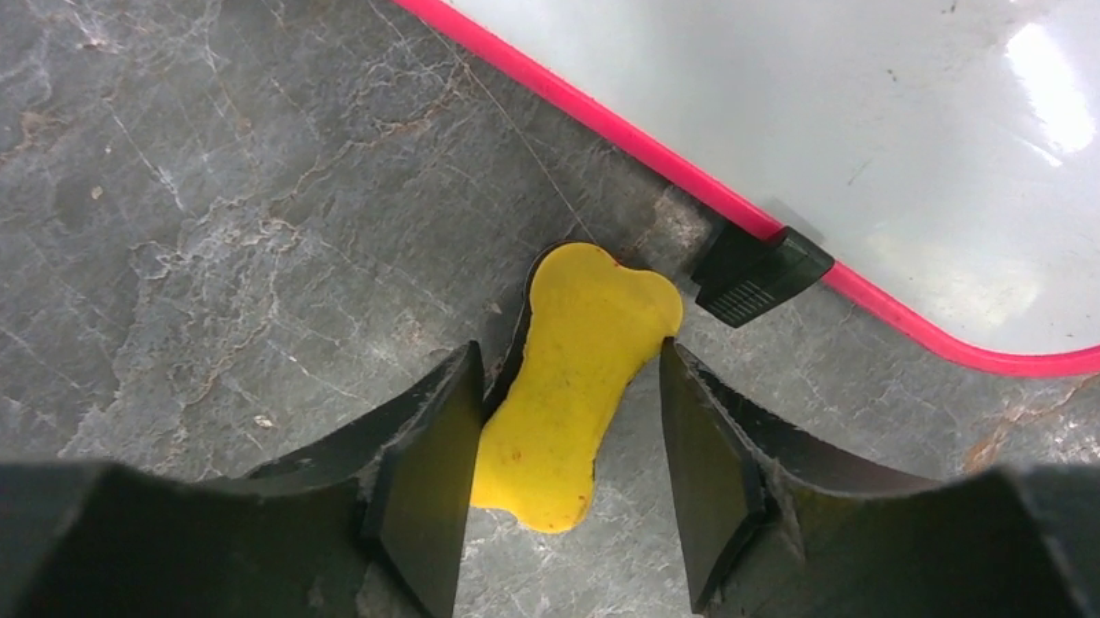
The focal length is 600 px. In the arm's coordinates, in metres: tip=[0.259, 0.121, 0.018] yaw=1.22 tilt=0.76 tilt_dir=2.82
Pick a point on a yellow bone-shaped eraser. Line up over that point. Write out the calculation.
Yellow bone-shaped eraser: at (574, 385)
Where the gripper would land: (571, 357)
Gap right in the image ≈ 0.001 m
Gap up in the image ≈ -0.005 m
Image right, in the arm's axes = (cos(yaw), sin(yaw)) = (cos(1.22), sin(1.22)) = (0.344, 0.939)
Image up, in the arm's axes = (-sin(yaw), cos(yaw)) = (-0.939, 0.344)
Move = gap right · image right + gap up · image up = 0.001 · (0.344, 0.939) + (-0.005) · (-0.939, 0.344) = (0.005, -0.001) m
New position = tip + move = (0.259, 0.121) + (0.005, -0.001) = (0.264, 0.120) m
Distance to move = √(0.005² + (-0.001)²) = 0.005 m
Lined up before moving (within 0.02 m)? 0.005 < 0.02, so yes
